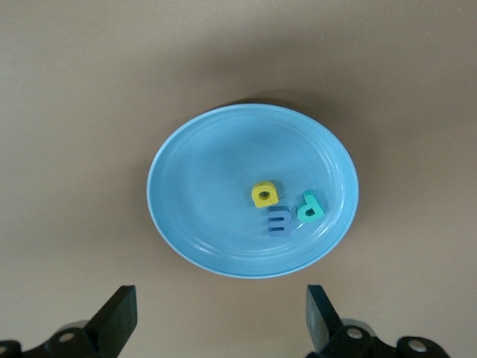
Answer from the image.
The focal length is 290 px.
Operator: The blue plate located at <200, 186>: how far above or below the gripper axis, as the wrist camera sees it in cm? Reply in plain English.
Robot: Approximately 4.7 cm up.
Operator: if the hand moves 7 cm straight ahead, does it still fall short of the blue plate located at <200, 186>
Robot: yes
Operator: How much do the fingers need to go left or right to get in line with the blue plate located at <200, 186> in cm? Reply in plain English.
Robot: 3.0 cm left, roughly.
